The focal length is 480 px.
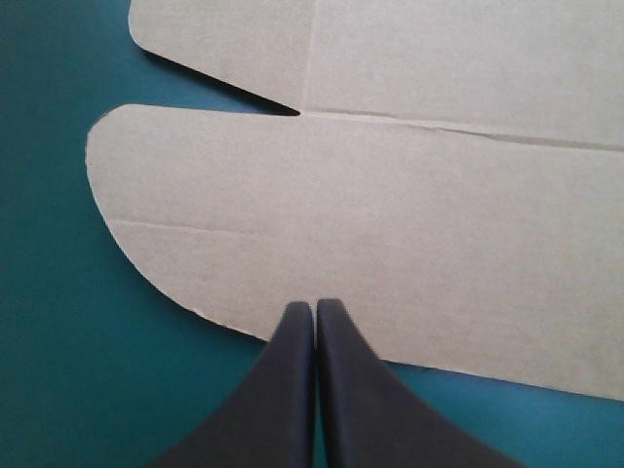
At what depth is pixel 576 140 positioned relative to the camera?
0.657 feet

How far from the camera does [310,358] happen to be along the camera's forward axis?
94mm

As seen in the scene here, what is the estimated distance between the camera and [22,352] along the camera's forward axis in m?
0.21

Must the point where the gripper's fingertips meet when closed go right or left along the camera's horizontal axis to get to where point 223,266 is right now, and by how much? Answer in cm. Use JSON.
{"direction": "left", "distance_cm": 3.8}

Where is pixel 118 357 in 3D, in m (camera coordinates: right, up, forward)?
(-0.080, -0.063, 0.206)

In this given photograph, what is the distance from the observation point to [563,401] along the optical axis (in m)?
0.18

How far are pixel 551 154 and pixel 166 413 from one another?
19.1 centimetres

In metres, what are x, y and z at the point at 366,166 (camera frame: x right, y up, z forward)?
(0.025, 0.019, 0.208)

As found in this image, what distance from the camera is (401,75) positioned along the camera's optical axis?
0.21m

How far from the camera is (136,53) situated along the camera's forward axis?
236 mm

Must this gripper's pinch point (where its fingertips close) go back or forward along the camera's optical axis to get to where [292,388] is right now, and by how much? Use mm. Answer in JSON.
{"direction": "back", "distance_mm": 41}

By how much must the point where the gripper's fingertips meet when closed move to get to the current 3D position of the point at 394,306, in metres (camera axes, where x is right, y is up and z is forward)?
(0.033, -0.008, 0.075)

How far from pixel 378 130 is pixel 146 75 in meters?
0.11

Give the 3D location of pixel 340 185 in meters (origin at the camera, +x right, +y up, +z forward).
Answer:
(0.014, 0.011, 0.208)

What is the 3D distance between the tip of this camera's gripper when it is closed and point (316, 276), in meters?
0.08

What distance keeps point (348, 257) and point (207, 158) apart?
3.04 inches

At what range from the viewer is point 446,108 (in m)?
0.21

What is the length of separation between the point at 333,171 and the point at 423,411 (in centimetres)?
14.6

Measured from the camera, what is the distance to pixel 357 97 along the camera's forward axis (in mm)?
216

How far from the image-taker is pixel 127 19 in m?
0.24

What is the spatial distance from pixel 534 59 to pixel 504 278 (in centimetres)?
9.5

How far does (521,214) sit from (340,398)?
0.489ft
